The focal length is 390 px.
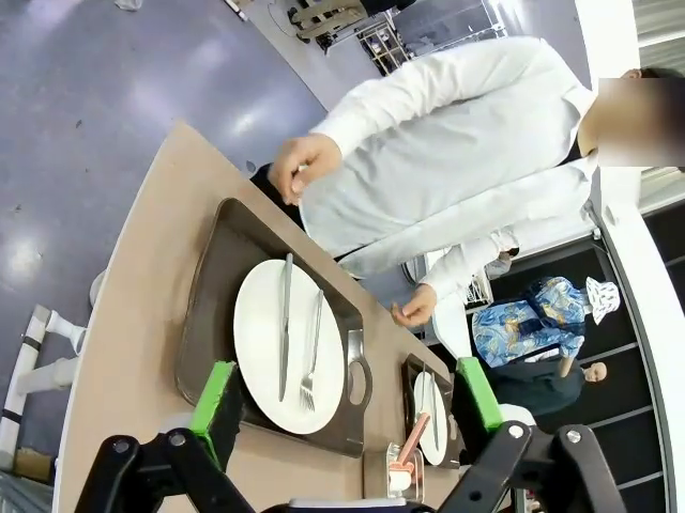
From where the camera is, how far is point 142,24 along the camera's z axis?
4.938 ft

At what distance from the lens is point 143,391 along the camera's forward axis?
33.6 cm

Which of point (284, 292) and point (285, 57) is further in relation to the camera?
point (285, 57)

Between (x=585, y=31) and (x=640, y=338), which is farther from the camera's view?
(x=640, y=338)

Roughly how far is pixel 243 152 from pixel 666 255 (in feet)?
15.003

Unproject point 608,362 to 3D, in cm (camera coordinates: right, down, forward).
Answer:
(295.4, 111.4, 349.1)

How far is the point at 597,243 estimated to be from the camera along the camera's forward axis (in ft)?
14.376

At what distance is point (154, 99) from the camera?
1500 mm

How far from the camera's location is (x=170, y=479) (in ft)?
0.280

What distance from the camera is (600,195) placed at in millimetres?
4230

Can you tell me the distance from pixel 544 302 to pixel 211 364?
195.1 cm

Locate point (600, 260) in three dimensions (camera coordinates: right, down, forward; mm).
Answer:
(3341, -27, 4235)

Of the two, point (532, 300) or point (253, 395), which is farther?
point (532, 300)

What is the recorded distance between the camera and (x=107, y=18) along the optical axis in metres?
1.294

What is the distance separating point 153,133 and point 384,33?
3.440 meters

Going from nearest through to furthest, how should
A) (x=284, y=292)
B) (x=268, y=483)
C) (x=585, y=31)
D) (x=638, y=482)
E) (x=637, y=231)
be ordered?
(x=268, y=483) → (x=284, y=292) → (x=585, y=31) → (x=638, y=482) → (x=637, y=231)

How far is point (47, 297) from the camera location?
35.61 inches

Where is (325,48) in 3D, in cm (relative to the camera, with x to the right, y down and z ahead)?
(-16.3, -221.9, 361.1)

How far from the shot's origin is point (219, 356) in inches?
17.45

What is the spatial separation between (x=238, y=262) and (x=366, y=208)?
13.48 inches

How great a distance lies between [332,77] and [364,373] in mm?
3486

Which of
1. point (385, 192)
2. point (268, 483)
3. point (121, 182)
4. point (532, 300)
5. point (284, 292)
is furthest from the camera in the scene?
point (532, 300)

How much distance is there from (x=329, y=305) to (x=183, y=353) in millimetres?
344
